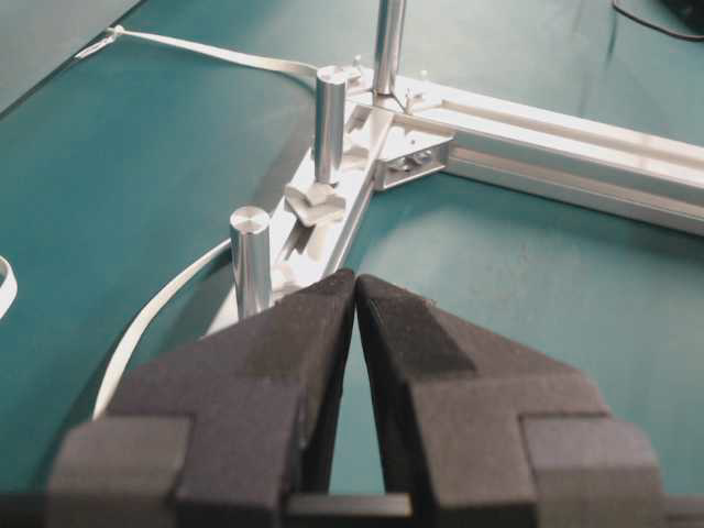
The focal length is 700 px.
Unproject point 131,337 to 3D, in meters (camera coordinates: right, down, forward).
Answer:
(-0.082, 0.030, 0.276)

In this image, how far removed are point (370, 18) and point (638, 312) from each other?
27.0 centimetres

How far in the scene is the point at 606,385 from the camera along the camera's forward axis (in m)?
0.279

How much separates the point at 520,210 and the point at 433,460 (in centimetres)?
27.5

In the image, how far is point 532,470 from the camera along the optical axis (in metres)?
0.073

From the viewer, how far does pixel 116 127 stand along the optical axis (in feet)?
1.224

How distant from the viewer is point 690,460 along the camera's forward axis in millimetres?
258

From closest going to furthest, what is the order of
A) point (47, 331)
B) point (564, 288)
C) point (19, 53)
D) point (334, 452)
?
point (334, 452) → point (47, 331) → point (564, 288) → point (19, 53)

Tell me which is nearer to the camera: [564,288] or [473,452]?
[473,452]

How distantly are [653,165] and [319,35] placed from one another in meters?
0.226

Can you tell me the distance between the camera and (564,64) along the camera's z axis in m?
0.445

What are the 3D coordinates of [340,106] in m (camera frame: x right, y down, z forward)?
(0.000, -0.059, 0.270)

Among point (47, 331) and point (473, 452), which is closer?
point (473, 452)

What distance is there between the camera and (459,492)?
87mm

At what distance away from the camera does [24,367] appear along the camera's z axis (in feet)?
0.879

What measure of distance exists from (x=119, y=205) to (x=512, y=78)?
0.247 meters

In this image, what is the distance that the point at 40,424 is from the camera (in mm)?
252

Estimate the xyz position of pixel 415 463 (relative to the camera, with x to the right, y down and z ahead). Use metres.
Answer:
(0.010, 0.026, 0.090)

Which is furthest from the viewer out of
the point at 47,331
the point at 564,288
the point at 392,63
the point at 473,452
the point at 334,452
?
the point at 392,63

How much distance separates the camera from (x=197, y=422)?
0.090m

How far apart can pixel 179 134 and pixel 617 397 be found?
24.9 cm

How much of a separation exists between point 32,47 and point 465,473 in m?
0.388

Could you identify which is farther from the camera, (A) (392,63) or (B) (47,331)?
(A) (392,63)
